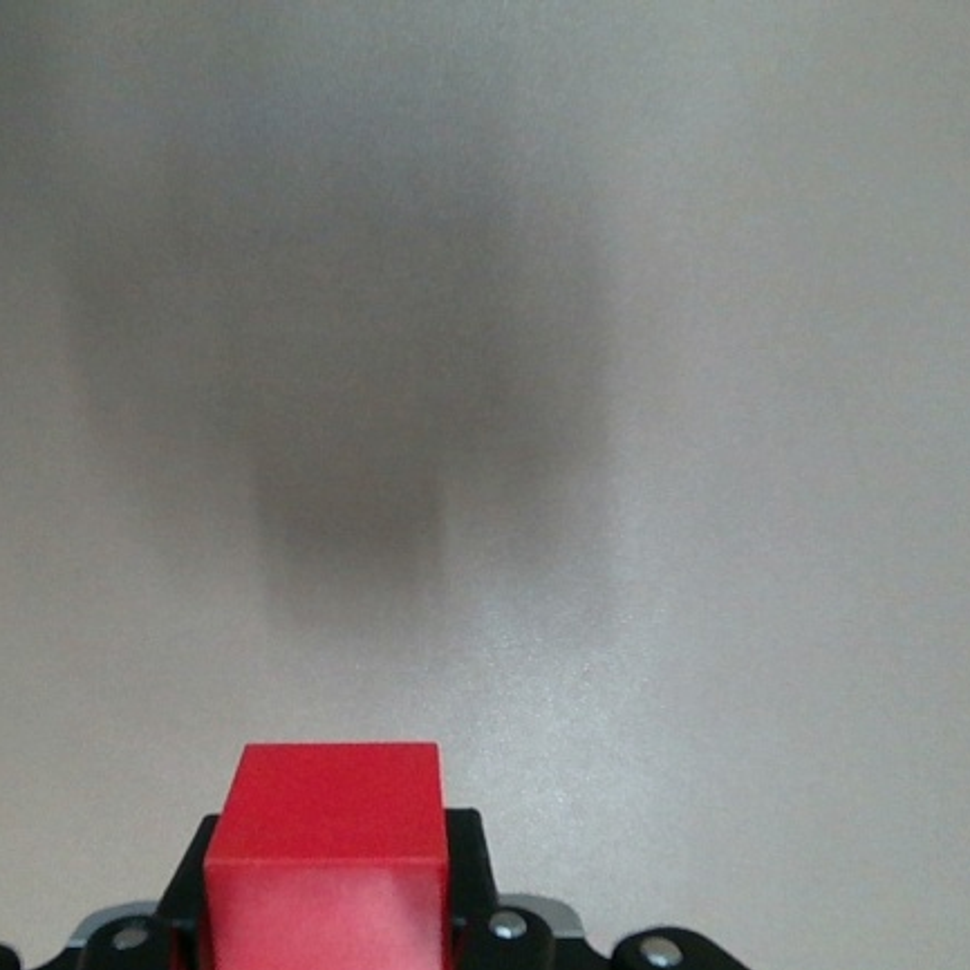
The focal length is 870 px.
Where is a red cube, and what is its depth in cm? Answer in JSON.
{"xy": [334, 921], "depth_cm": 12.6}
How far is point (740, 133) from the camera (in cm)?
21.8
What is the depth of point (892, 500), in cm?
23.0
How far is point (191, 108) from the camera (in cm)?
22.8
